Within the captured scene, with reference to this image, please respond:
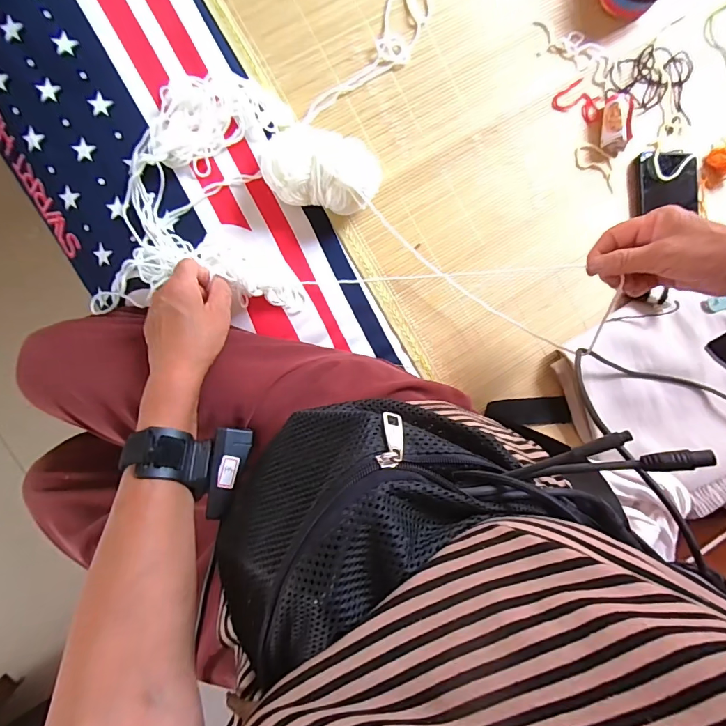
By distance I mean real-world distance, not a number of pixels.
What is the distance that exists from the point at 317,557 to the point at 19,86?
20.74 inches

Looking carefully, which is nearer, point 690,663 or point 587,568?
point 690,663

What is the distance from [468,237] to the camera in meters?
0.48

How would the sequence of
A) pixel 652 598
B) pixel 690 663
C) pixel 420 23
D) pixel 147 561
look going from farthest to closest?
pixel 420 23 > pixel 147 561 > pixel 652 598 > pixel 690 663

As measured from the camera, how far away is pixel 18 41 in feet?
1.31

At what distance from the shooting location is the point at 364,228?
1.529ft

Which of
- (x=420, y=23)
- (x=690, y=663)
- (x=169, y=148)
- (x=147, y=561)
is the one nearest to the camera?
(x=690, y=663)

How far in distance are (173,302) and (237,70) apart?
0.28 meters

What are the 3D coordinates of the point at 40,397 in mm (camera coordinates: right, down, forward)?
(-312, 33, 395)

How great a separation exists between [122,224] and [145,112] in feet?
0.37

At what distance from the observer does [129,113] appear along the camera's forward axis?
411mm

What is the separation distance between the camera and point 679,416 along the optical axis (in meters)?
0.49

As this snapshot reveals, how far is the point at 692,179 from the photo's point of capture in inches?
19.70

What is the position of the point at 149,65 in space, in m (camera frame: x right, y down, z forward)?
(-0.217, -0.302, 0.416)

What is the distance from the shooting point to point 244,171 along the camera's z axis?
44.0 centimetres

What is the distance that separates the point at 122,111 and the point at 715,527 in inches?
31.37

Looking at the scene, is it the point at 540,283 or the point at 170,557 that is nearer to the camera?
the point at 170,557

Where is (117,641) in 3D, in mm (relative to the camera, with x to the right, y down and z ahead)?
(-138, 156, 230)

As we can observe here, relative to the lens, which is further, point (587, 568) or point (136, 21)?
point (136, 21)

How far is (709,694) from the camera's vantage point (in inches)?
4.99

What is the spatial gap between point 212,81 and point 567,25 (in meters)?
0.42

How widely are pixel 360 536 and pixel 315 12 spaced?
528mm

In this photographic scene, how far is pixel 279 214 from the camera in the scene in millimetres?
445
